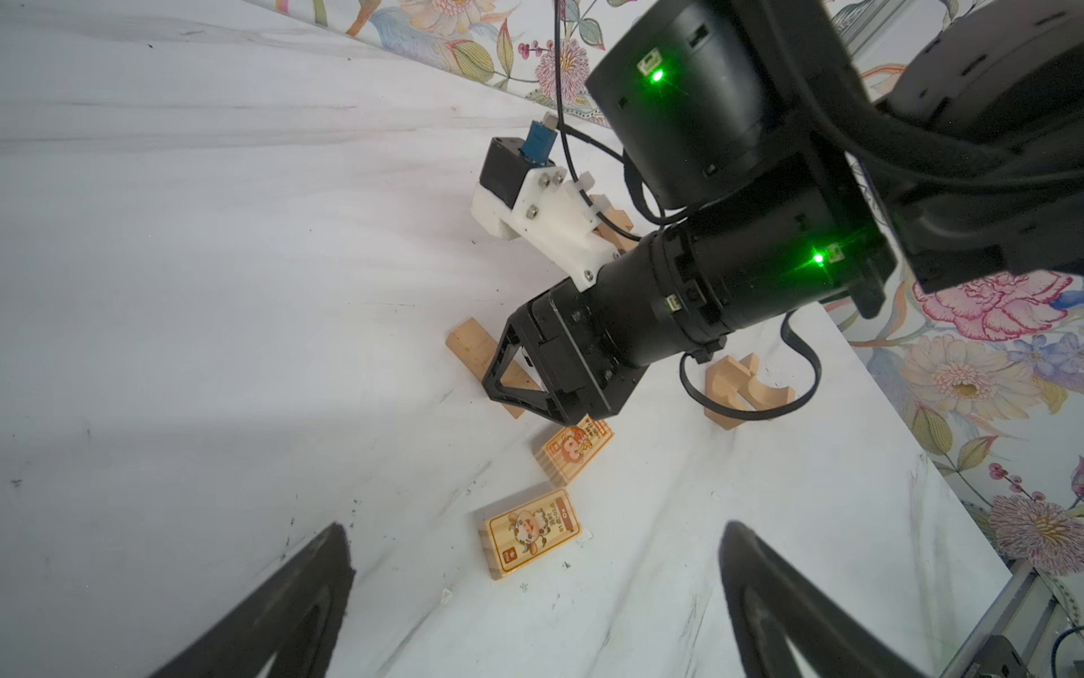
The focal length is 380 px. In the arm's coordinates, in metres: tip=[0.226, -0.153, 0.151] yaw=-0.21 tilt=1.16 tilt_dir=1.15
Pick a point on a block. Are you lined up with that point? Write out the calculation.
Block: pixel (525, 533)
Spot straight below the gripper: (414, 597)
Error right in the image ≈ 0.056 m
Error up in the image ≈ 0.029 m
Image right, in the arm's axes = (cos(yaw), sin(yaw)) = (cos(-0.21), sin(-0.21)) = (0.978, -0.208)
Image up, in the arm's axes = (-sin(yaw), cos(yaw)) = (0.208, 0.978)
Move = error right · image right + error up · image up = 0.056 · (0.978, -0.208) + 0.029 · (0.208, 0.978) = (0.061, 0.017) m
New position = tip + move = (0.226, -0.153) + (0.061, 0.017) = (0.287, -0.136) m
Distance to move = √(0.061² + 0.017²) = 0.063 m
Lined up (within 0.02 m)? 0.063 ≥ 0.02, so no
